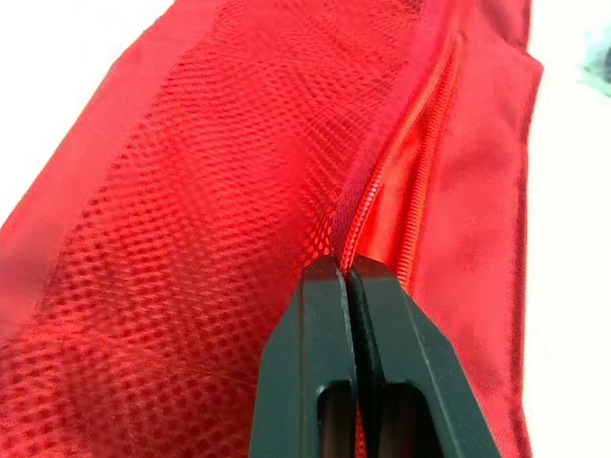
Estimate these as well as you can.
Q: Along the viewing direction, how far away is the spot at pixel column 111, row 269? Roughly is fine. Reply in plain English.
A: In camera coordinates, the spot at pixel column 111, row 269 has a depth of 11 cm.
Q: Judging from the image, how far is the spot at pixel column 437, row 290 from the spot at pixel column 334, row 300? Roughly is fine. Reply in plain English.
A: The distance separating the spot at pixel column 437, row 290 and the spot at pixel column 334, row 300 is roughly 5 cm.
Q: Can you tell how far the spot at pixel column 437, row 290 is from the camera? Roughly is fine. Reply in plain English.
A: In this image, the depth of the spot at pixel column 437, row 290 is roughly 11 cm.
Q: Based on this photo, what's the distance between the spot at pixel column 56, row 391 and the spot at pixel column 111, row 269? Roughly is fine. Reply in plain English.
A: The straight-line distance between the spot at pixel column 56, row 391 and the spot at pixel column 111, row 269 is 3 cm.
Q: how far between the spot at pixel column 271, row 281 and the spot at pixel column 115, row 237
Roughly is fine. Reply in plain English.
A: Measured in 3D, the distance from the spot at pixel column 271, row 281 to the spot at pixel column 115, row 237 is 5 cm.
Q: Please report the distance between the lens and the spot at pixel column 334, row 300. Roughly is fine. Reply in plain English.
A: In camera coordinates, the spot at pixel column 334, row 300 has a depth of 7 cm.
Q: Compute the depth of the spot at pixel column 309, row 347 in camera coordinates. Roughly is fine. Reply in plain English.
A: In this image, the depth of the spot at pixel column 309, row 347 is roughly 6 cm.
